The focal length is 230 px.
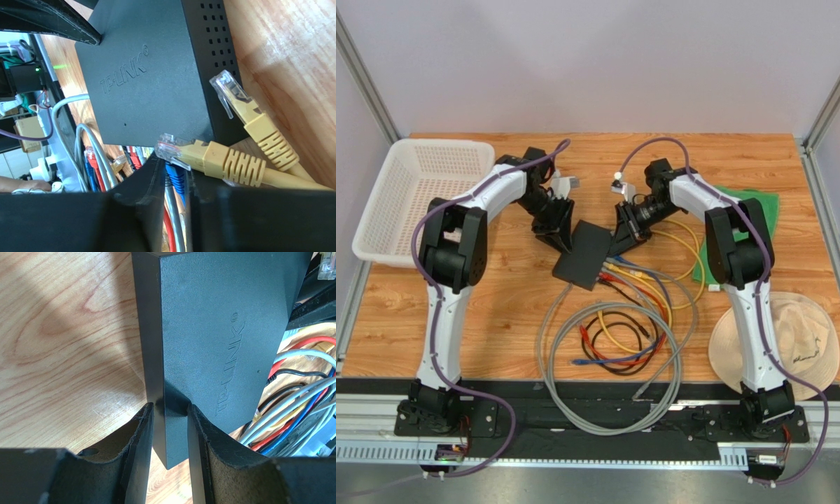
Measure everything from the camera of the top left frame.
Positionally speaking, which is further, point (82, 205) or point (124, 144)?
point (124, 144)

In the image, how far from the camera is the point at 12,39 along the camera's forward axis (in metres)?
0.74

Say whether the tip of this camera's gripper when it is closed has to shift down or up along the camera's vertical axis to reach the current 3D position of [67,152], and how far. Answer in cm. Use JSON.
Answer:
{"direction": "down", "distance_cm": 4.6}

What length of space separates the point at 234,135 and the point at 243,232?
74mm

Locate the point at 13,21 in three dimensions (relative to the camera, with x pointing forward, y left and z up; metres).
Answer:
(0.145, 0.099, 0.067)

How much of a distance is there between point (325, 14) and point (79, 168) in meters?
0.47

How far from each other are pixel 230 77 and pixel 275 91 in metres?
0.02

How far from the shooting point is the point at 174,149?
0.313 ft

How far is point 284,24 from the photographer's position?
0.268 ft

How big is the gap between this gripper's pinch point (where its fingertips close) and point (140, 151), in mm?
43

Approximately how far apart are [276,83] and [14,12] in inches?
6.19

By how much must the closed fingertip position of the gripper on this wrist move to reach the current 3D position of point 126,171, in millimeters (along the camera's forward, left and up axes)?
(119, 52, -36)

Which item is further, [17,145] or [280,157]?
[17,145]

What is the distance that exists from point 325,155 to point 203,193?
5.0 centimetres

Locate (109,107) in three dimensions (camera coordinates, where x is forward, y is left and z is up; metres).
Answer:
(0.188, 0.049, 0.015)

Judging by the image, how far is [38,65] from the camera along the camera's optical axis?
505mm

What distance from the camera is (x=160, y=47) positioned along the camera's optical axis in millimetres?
109

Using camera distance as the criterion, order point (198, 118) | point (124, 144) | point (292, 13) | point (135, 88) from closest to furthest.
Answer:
point (292, 13) → point (198, 118) → point (135, 88) → point (124, 144)

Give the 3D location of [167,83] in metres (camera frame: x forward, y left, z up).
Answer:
(0.112, 0.000, 0.021)

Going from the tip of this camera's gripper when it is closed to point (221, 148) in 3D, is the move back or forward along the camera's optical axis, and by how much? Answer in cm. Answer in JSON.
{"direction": "back", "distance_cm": 6.3}

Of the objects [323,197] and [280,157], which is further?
[280,157]

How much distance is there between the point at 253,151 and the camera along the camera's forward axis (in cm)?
11.0

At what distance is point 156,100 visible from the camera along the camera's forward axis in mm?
125

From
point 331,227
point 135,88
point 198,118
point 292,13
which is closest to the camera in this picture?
point 331,227

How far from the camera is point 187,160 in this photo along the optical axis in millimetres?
94

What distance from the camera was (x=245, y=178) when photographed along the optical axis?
0.08 meters

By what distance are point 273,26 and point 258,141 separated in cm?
4.5
